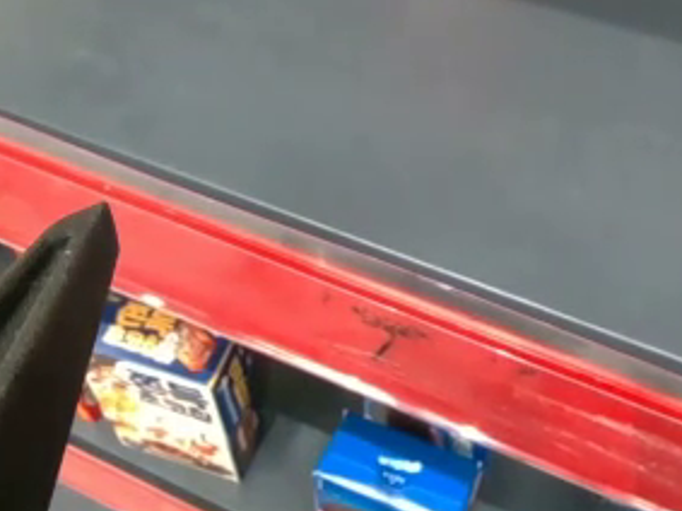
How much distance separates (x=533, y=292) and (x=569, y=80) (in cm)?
10.3

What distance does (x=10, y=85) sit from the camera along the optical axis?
30.3 centimetres

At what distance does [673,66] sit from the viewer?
0.315 m

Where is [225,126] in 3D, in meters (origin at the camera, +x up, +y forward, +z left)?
(0.047, 0.292, 0.042)

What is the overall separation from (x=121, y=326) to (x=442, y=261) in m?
0.332

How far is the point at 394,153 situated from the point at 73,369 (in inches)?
7.70

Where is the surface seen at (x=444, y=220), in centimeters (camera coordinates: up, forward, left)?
(1.2, 27.0, -3.5)

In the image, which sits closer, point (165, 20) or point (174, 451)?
point (165, 20)

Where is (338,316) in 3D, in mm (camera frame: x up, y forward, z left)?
(-22, 281, 1)

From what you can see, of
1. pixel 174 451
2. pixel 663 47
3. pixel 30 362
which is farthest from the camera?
pixel 174 451

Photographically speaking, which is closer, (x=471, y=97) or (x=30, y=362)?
(x=30, y=362)

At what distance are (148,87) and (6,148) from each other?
0.057 meters

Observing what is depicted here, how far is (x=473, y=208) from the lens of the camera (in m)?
0.273

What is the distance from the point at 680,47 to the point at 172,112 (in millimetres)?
207

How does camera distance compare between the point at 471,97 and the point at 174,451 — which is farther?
the point at 174,451

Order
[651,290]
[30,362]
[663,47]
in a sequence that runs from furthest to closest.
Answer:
[663,47], [651,290], [30,362]

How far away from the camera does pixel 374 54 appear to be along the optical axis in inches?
12.43

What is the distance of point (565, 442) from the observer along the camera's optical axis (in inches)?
10.65

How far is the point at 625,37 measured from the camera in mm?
324

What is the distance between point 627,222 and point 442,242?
6.6cm

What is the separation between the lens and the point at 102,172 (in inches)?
11.27

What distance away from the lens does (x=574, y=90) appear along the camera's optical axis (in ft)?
1.005

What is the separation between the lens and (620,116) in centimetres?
29.9
